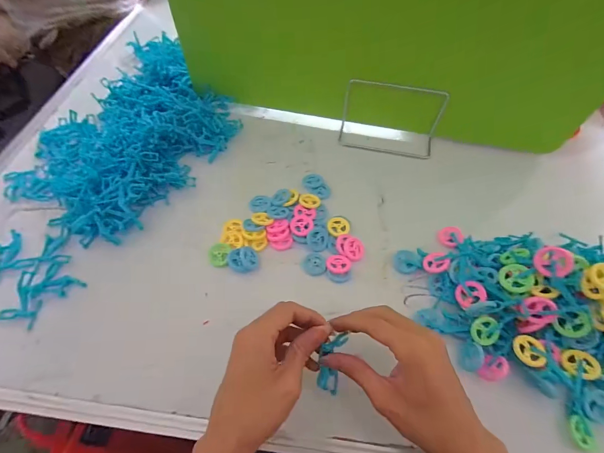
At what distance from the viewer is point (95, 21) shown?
793 millimetres

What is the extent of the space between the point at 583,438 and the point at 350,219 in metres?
0.32

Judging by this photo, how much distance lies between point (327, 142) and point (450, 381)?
38.2 centimetres

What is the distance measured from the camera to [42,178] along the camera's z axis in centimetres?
43.7

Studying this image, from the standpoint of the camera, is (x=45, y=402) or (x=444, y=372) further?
(x=45, y=402)

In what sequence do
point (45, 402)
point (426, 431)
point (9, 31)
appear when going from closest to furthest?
point (426, 431) < point (45, 402) < point (9, 31)

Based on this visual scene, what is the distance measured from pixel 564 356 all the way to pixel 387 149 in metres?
0.34

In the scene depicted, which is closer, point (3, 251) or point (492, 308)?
point (492, 308)

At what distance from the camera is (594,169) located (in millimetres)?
491

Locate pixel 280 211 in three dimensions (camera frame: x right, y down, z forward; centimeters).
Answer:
(-2.9, -2.1, 42.0)

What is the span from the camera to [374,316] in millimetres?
268

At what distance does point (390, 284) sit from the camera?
1.239 ft

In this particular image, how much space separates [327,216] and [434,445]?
27.2cm

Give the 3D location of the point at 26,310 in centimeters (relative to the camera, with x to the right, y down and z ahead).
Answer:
(-30.5, 9.3, 34.2)

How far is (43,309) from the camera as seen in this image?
34.6 centimetres

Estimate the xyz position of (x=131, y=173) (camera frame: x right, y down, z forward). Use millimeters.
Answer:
(-227, -70, 410)

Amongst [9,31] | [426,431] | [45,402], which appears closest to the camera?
[426,431]

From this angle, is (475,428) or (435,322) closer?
(475,428)

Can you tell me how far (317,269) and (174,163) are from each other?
0.27 metres

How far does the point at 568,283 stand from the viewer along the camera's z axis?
29.6 centimetres

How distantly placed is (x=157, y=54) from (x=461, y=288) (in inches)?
23.38

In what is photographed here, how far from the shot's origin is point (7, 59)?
0.89 meters

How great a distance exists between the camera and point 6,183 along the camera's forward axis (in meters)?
0.44
